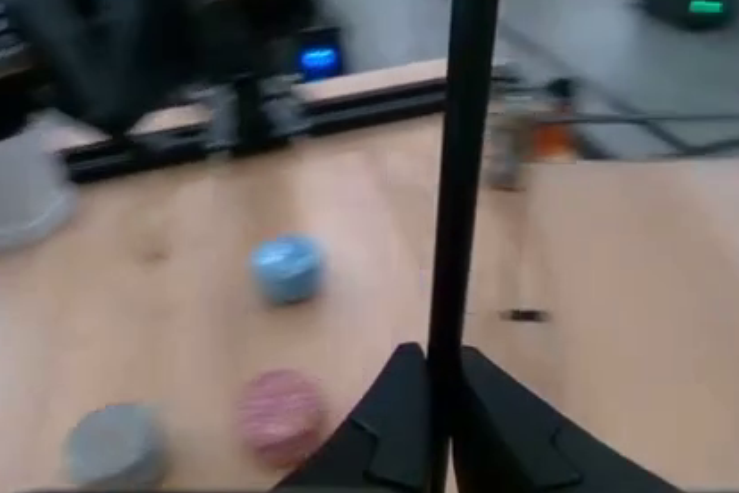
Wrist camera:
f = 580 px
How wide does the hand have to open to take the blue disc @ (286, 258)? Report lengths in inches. 2 inches
